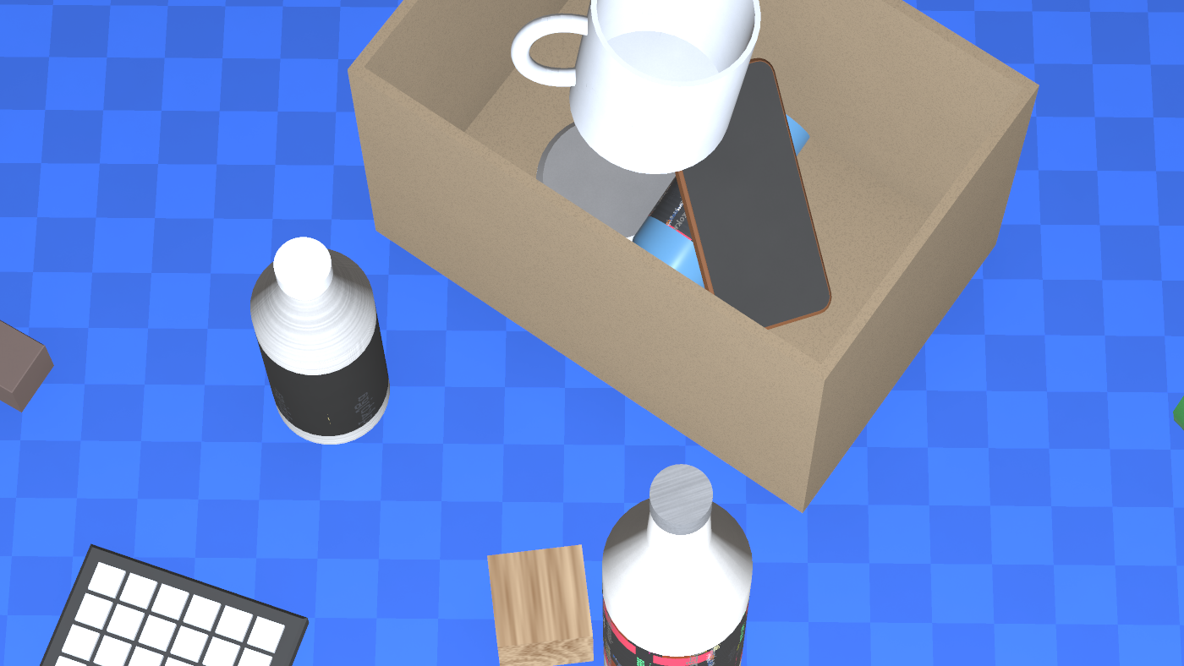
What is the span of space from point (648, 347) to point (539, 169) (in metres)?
0.162

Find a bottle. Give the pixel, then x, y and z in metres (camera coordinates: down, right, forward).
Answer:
(320, 342), at (0.005, -0.143, 1.794)

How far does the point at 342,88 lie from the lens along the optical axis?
200.8 cm

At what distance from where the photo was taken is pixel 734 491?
191.7cm

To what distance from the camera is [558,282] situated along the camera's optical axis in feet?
6.048

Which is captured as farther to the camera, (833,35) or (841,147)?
(841,147)

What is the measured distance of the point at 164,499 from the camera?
1.918 metres

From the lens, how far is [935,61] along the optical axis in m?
1.802

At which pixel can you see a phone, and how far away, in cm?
(756, 213), 185.5 cm

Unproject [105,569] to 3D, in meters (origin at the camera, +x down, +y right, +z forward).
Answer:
(0.131, -0.271, 1.886)

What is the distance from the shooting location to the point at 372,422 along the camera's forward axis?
1925 mm

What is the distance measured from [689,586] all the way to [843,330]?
323 millimetres

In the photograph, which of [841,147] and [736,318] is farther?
[841,147]

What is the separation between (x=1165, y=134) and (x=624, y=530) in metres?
0.489

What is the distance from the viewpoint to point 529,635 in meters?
1.835

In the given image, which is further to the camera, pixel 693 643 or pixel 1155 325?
pixel 1155 325

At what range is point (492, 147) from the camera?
1.990 metres

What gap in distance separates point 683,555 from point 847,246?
37.6cm

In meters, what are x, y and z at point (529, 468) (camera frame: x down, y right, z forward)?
(0.077, -0.035, 1.923)
